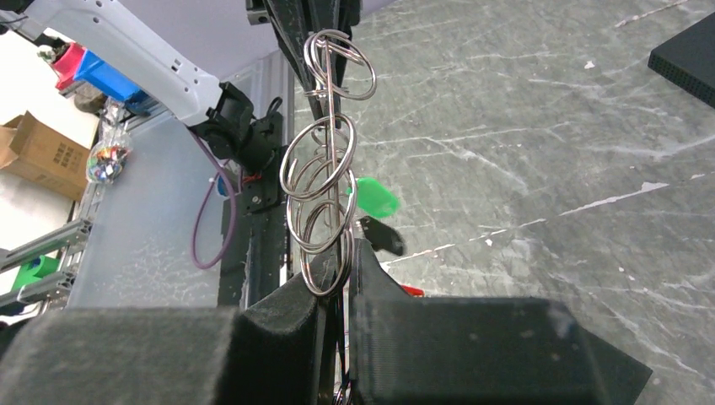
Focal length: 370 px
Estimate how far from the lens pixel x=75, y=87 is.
1.213 metres
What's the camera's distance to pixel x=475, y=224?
0.417 metres
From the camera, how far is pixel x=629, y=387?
0.278 metres
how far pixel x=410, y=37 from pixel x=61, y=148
2.660 metres
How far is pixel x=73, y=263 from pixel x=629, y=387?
0.929 metres
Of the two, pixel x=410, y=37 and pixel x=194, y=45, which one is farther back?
pixel x=194, y=45
